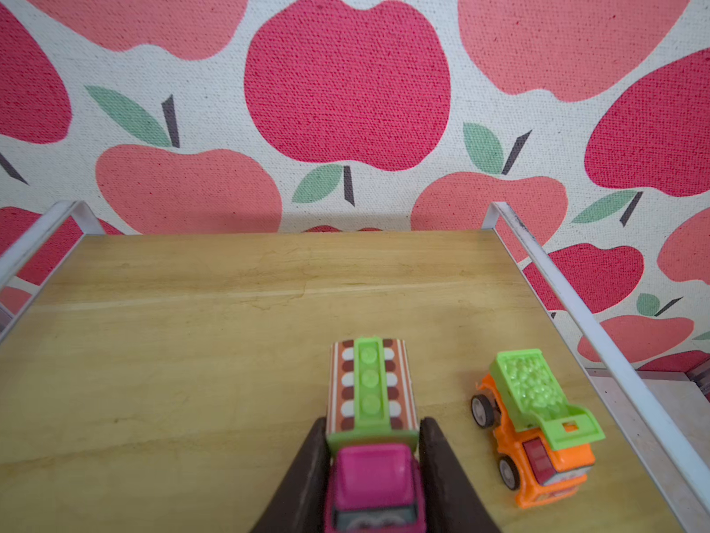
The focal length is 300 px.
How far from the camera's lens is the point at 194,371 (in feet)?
0.48

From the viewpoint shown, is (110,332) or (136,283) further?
(136,283)

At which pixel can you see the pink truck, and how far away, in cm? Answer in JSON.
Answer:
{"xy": [372, 480], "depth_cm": 7.2}

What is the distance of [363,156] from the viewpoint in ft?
1.01

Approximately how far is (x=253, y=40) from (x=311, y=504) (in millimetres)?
293

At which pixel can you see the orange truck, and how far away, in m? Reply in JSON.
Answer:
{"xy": [538, 439], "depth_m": 0.107}

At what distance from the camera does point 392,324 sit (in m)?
0.17

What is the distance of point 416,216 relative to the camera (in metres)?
0.35

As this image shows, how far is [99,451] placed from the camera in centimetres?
12.4

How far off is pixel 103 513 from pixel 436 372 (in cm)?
13.8

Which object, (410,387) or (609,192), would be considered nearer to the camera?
(410,387)

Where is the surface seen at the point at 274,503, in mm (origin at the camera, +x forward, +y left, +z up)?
(64, 17, -46)

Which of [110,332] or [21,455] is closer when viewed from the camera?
[21,455]

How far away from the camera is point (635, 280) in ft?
1.34

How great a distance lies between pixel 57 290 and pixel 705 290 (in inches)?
28.79

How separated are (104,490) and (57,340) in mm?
78

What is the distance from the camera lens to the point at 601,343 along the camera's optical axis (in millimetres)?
138

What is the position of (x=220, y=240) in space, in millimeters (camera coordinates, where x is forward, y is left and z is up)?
(209, 91, 17)

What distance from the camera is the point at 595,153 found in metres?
0.30
